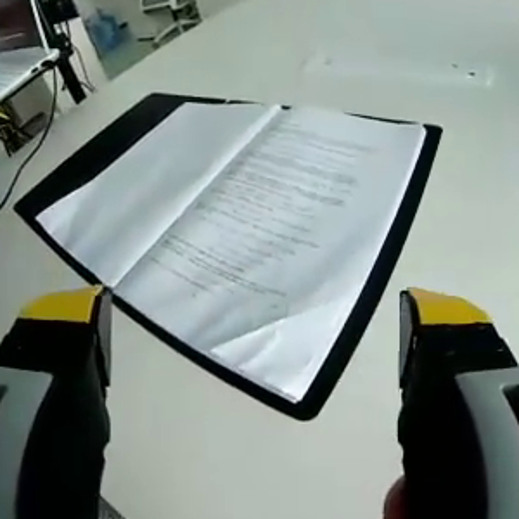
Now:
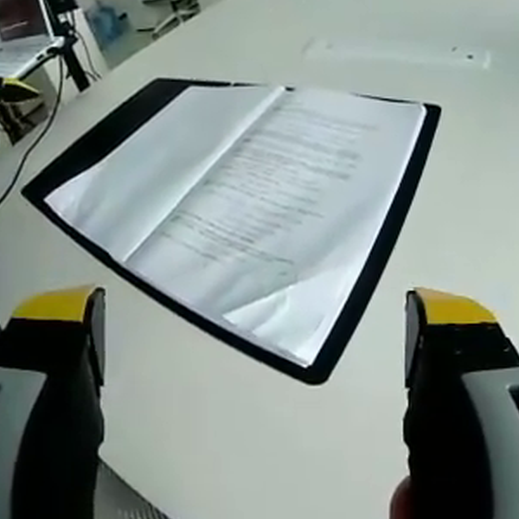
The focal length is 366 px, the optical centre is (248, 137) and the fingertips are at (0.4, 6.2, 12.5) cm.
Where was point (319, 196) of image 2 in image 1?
[313, 224]
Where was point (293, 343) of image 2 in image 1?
[282, 379]
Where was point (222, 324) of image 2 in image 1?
[211, 356]
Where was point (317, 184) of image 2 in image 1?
[311, 210]
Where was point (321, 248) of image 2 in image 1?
[314, 279]
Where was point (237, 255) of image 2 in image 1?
[227, 285]
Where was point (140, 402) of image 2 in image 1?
[130, 430]
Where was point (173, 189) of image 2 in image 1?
[165, 212]
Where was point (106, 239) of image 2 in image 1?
[95, 263]
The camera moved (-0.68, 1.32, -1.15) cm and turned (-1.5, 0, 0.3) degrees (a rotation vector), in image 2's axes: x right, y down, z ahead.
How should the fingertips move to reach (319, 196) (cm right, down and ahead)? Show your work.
Same point in image 1: (313, 224)
Lens distortion: small
Corrected for the turn = (313, 224) rotated by (1.5, 0, -0.3) degrees = (313, 214)
Disparity in y = 214 − 196 = 18 px
Pixels from centre = 214 − 137 = 77 px
Depth = (focal length × move down − pixels from centre × move ahead) / disparity = (366 × 1.32 − 77 × (-1.15)) / 18 = (483.12 − (-88.55)) / 18 = 571.67 / 18 = 31.8 cm
Right of the camera ≈ 6.3 cm
Down from the camera ≈ 5.2 cm
From the fingertips = (right, down, depth) − fingertips = (6.3, 5.2, 31.8) − (0.4, 6.2, 12.5) = (5.9, -1.0, 19.3) cm
Between the fingers? no
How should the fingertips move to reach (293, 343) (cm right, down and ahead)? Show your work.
Same point in image 1: (282, 379)
Lens distortion: too large to triangulate
Depth by eye ≈ 20.9 cm
Right of the camera ≈ 2.9 cm
Down from the camera ≈ 13.3 cm
From the fingertips = (right, down, depth) − fingertips = (2.9, 13.3, 20.9) − (0.4, 6.2, 12.5) = (2.5, 7.1, 8.4) cm
Between the fingers? no
